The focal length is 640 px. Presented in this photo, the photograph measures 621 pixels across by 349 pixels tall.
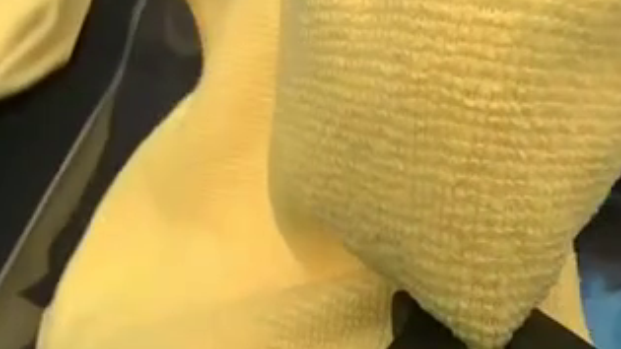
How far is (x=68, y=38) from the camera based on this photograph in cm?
44.8

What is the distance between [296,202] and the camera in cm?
10.0

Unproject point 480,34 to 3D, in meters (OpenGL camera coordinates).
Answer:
(0.021, 0.017, -0.077)

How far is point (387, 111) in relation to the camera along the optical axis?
85 mm

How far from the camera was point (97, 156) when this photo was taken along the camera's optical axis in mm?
360

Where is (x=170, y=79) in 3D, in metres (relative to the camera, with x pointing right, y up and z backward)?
(-0.077, 0.053, -0.384)

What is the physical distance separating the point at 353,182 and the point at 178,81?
31.2 centimetres

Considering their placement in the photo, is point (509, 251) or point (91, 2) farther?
point (91, 2)

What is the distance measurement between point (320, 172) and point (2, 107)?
0.395 meters

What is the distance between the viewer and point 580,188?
0.080m

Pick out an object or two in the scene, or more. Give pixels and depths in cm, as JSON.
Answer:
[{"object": "yellow towel", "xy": [505, 73], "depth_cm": 7.7}]

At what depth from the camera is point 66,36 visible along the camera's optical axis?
447 millimetres

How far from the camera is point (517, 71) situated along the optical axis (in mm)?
77

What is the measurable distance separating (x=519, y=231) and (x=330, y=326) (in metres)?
0.036

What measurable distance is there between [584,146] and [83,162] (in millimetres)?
308

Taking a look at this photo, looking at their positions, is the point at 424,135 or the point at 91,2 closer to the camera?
the point at 424,135

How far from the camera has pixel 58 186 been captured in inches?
12.97
